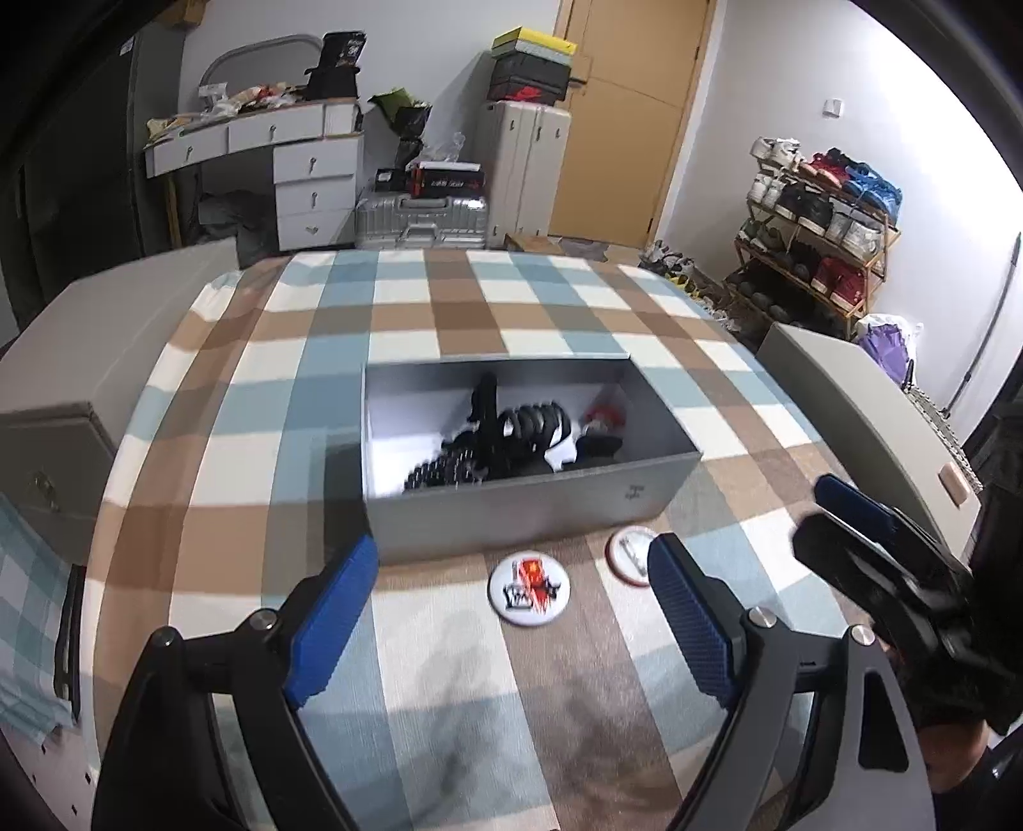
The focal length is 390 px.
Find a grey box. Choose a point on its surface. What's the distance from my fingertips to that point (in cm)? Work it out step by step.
Where the fingertips would meet: pixel (511, 539), depth ≈ 13.1 cm
Grey box: pixel (413, 405), depth ≈ 24.3 cm
Ahead = object depth - fingertip depth = 24.3 - 13.1 = 11.2 cm
Right of the fingertips ≈ -6.2 cm
Down from the fingertips ≈ -5.5 cm
Distance = √(ahead² + right² + down²) = √(11.2² + (-6.2)² + (-5.5)²) = 13.9 cm
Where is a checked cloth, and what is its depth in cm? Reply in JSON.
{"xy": [452, 716], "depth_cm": 14.7}
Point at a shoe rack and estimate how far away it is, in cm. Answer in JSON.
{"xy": [758, 215], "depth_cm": 130.8}
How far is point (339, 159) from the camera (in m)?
1.105
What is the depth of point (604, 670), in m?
0.173
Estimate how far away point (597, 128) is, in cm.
159.2
